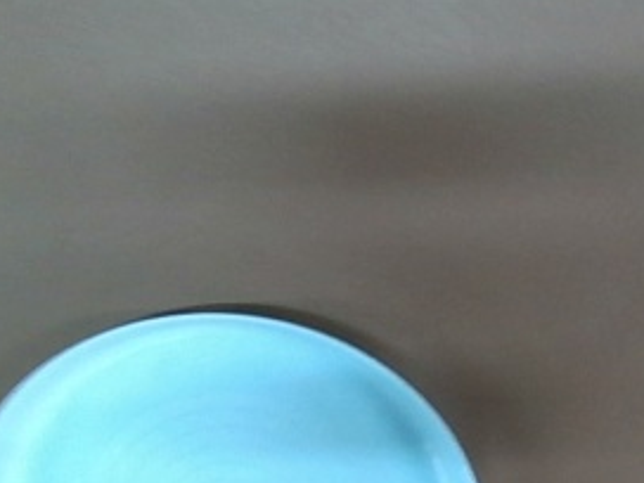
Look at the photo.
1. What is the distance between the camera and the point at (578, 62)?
I'd estimate 0.295 m.
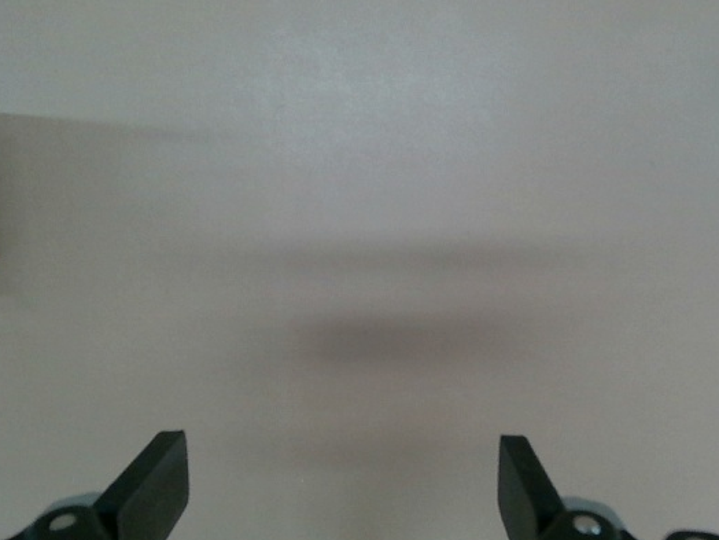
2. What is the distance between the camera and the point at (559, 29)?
I'd estimate 0.498 m.
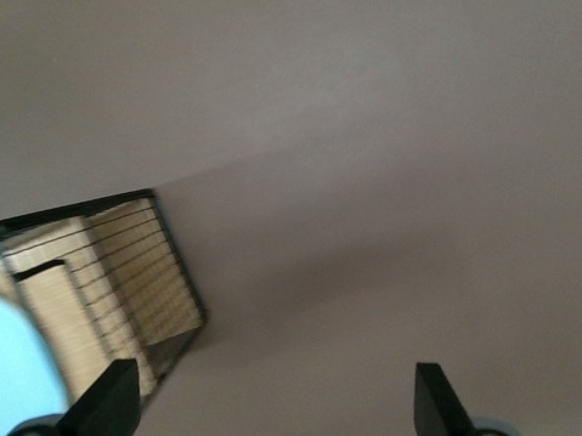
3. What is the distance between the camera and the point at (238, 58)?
I'd estimate 0.490 m.
